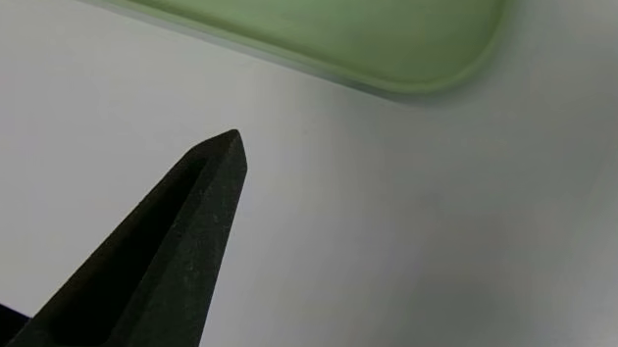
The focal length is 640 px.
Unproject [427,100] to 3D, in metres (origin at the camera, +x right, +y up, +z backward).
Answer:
(0.044, 0.027, -0.235)

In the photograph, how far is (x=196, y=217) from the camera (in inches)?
3.90

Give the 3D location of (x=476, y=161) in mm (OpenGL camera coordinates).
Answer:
(61, 5, -227)

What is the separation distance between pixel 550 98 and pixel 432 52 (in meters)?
0.047

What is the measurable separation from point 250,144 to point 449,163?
81mm

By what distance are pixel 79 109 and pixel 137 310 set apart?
0.231 m

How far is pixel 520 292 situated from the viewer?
22.0 cm

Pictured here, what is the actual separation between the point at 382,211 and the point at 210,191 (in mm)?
144

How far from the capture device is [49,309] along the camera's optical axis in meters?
0.084

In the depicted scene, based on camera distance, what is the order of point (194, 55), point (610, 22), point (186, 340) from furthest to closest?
point (194, 55), point (610, 22), point (186, 340)

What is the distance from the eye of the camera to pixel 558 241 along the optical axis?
8.47 inches

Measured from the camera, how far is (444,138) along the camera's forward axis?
232 mm

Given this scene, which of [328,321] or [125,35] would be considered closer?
[328,321]

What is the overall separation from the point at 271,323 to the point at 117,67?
126 mm

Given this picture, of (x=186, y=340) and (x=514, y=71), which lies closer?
(x=186, y=340)

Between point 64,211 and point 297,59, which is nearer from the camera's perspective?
point 297,59

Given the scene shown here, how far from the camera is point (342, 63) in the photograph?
0.807 ft

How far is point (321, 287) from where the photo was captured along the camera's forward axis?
251 millimetres

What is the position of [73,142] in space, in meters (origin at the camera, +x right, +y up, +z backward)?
(-0.099, 0.013, -0.297)

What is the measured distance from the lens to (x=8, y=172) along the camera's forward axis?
31.0cm

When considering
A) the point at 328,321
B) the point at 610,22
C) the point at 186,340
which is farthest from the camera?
the point at 328,321

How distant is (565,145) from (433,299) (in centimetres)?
7.5

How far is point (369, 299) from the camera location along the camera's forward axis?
0.243m
